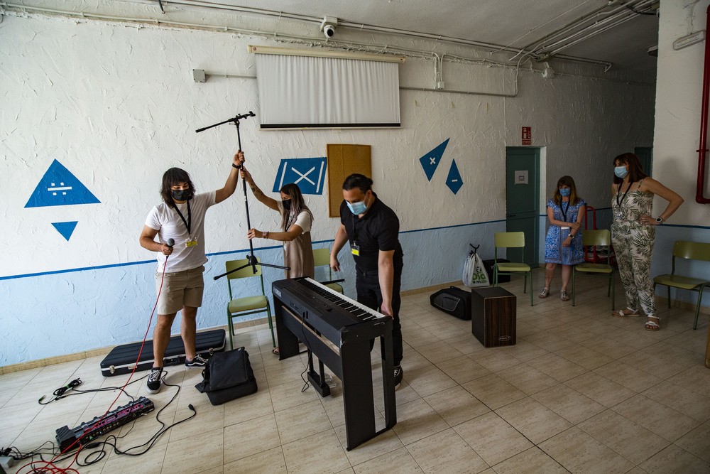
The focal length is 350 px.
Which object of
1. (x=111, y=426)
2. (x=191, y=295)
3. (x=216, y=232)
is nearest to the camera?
(x=111, y=426)

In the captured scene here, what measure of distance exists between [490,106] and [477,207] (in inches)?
55.1

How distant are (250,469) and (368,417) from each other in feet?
2.22

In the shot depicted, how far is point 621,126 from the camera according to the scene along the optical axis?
6.05m

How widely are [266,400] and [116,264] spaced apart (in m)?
2.08

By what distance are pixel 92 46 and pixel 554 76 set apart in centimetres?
578

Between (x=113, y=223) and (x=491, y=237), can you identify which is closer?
(x=113, y=223)

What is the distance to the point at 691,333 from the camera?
3115mm

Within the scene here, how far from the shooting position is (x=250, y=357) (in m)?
3.14

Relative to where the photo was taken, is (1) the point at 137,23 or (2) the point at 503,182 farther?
(2) the point at 503,182

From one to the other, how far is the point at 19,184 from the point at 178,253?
1653 mm

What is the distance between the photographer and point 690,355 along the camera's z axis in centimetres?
274

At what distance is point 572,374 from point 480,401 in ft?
2.68

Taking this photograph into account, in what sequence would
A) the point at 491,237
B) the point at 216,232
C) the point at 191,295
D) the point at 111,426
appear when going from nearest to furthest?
the point at 111,426, the point at 191,295, the point at 216,232, the point at 491,237

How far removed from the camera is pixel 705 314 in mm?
3500

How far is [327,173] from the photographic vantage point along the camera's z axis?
158 inches

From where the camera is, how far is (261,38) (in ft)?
12.0

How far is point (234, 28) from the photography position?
11.5 ft

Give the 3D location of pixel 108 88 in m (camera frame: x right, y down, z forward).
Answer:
(-2.24, -1.35, 3.20)

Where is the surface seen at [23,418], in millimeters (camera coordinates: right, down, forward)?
(-2306, 1260, 2453)

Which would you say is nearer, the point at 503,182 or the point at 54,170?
the point at 54,170

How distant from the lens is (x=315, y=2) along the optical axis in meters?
3.41

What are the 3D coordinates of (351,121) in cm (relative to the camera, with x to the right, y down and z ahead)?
(-5, -134, 408)
